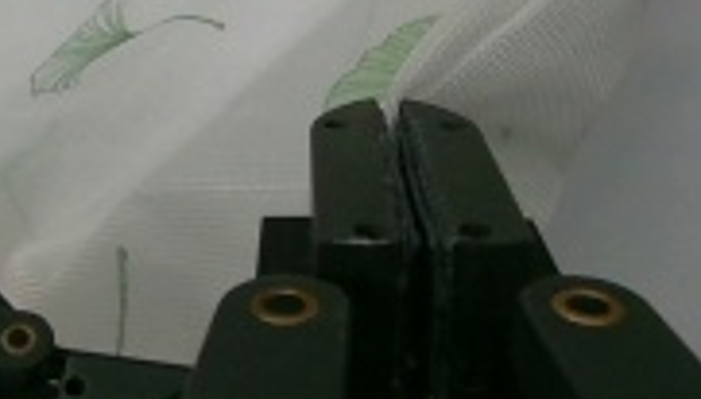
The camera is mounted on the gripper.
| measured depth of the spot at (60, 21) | 27.2 centimetres |
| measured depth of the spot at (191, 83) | 23.8 centimetres |
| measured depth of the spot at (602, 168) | 19.1 centimetres |
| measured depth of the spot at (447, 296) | 8.0 centimetres |
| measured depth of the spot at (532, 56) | 16.1 centimetres |
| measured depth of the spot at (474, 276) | 7.9 centimetres |
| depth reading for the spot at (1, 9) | 28.5 centimetres |
